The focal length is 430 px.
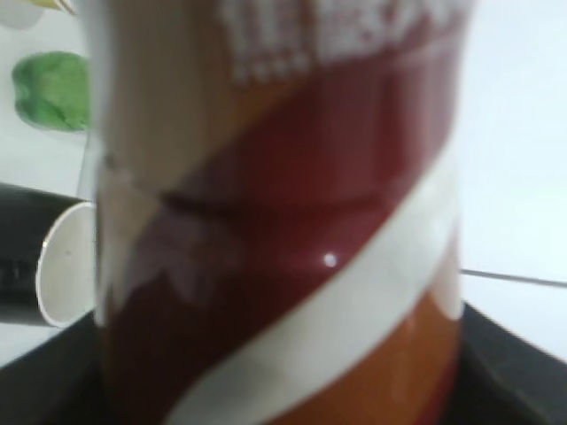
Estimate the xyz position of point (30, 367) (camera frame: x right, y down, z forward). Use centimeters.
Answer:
(-4.1, 2.7, 7.0)

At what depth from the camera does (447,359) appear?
7.6 centimetres

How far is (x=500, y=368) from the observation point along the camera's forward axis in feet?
0.224

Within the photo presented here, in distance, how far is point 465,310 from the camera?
0.089 metres

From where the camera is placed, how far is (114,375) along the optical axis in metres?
0.072

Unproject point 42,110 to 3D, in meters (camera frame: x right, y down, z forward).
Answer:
(-0.199, -0.071, 0.359)

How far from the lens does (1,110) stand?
34.6 cm

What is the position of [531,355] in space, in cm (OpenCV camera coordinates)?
(4.1, 2.7, 7.3)

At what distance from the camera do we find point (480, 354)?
0.239ft

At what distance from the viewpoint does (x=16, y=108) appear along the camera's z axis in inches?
14.09

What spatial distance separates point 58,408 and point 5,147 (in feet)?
1.171

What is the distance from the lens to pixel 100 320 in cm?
8.5

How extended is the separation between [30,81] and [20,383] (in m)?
0.354

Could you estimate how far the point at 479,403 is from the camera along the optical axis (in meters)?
0.064
